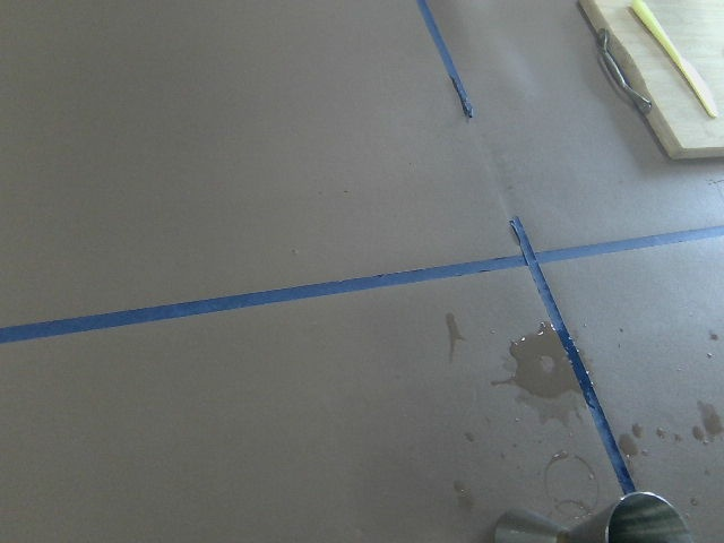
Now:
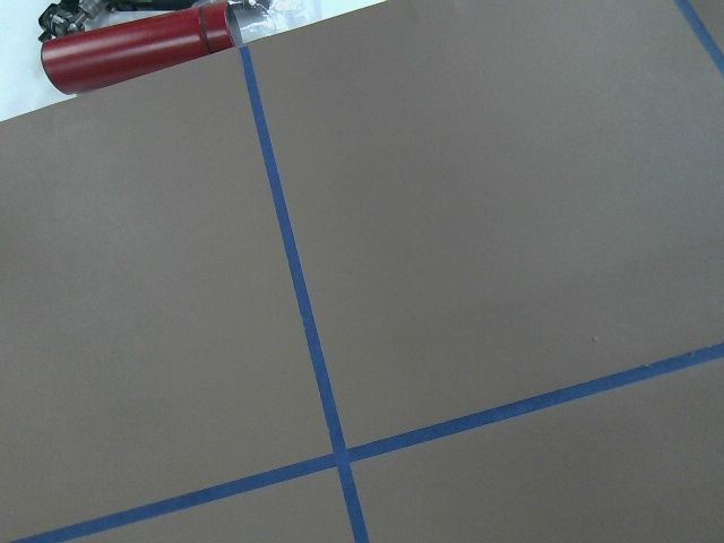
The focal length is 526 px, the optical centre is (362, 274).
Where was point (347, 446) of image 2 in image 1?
out of view
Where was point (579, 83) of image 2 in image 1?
[326, 41]
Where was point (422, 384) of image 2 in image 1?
[98, 270]
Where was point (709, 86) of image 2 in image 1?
[433, 72]
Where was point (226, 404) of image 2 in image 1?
out of view
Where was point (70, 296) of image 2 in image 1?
out of view
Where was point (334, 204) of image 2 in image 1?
[44, 80]
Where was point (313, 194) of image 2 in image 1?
[22, 66]
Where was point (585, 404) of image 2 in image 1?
[273, 309]
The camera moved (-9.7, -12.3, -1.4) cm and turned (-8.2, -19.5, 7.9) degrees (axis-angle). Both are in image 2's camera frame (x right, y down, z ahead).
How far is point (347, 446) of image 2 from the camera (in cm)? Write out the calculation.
In image 1: out of view, so can't triangulate
Depth ≈ 39.2 cm
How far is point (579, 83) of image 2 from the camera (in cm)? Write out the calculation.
In image 1: (326, 41)
Lens distortion: small
Corrected for the turn = (326, 41) rotated by (8.2, 19.5, -7.9) degrees = (471, -69)
Shift in y = -69 − 83 = -152 px
Pixels from centre = -69 − 274 = -343 px
Depth = (focal length × move down − pixels from centre × move ahead) / shift = (526 × (-12.3) − (-343) × (-1.4)) / (-152) = (-6469.8 − 480.2) / (-152) = -6950 / (-152) = 45.7 cm
